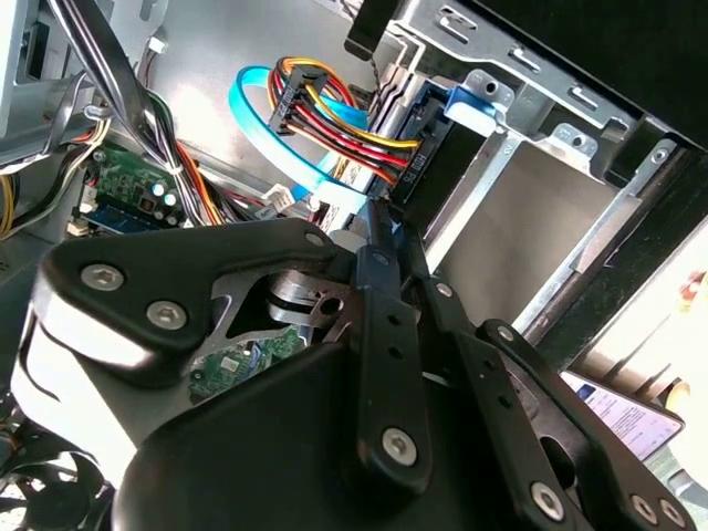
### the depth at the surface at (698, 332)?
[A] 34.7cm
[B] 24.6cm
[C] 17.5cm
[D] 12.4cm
A

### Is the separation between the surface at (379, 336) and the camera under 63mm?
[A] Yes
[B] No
B

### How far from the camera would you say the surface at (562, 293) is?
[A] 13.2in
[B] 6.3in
B

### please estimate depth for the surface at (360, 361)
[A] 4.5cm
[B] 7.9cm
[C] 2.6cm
B

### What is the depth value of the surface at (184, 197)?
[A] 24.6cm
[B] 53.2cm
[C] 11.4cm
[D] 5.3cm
A

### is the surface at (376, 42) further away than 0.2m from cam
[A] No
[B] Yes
A

